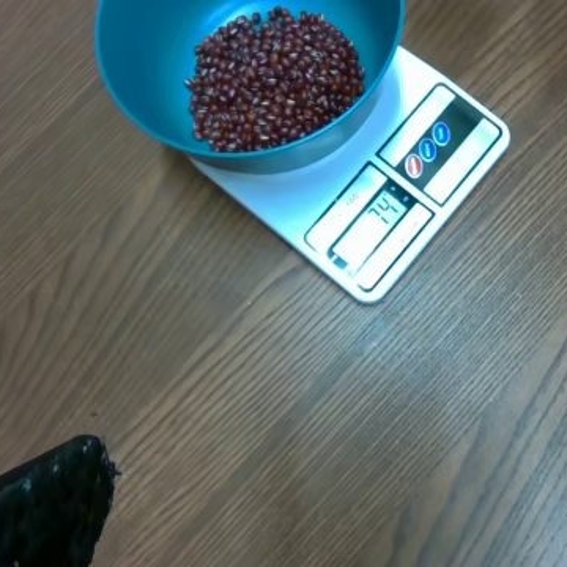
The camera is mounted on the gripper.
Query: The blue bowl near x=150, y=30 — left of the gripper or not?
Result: yes
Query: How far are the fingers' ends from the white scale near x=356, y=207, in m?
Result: 0.247 meters
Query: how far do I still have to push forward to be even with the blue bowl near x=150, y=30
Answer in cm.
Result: 27.2 centimeters
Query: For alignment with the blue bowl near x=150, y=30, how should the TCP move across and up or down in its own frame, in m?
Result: left by 0.127 meters, up by 0.075 meters
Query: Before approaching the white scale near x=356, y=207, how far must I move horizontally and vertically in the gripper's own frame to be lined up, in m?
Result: left by 0.003 meters, down by 0.027 meters
